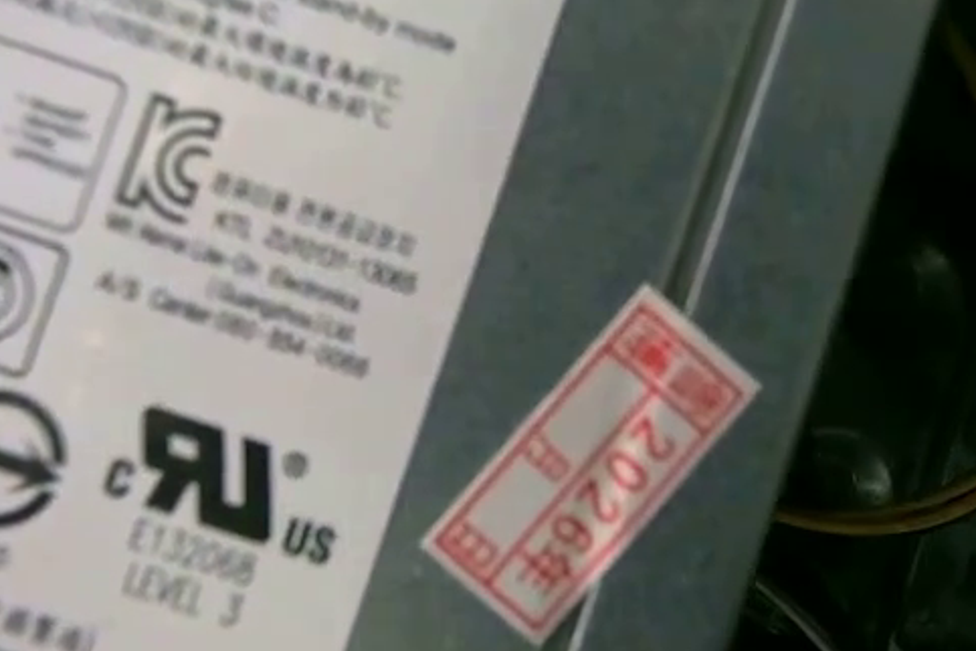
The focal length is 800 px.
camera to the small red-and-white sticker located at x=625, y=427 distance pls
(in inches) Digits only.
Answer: 1.4
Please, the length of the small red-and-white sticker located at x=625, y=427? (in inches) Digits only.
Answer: 0.6
